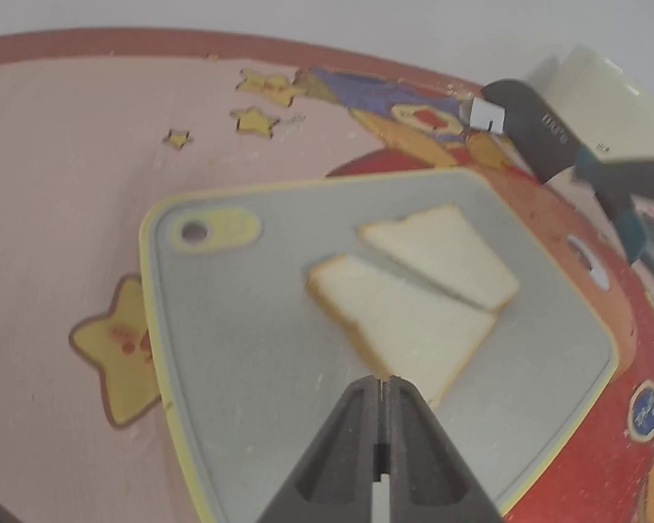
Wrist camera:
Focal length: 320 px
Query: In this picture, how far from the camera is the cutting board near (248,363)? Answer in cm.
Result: 12.4
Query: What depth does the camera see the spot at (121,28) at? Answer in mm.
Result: 285
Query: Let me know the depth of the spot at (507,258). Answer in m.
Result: 0.199
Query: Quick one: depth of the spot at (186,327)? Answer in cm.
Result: 12.5
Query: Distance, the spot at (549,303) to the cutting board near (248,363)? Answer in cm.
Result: 19.0
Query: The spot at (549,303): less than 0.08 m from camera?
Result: No
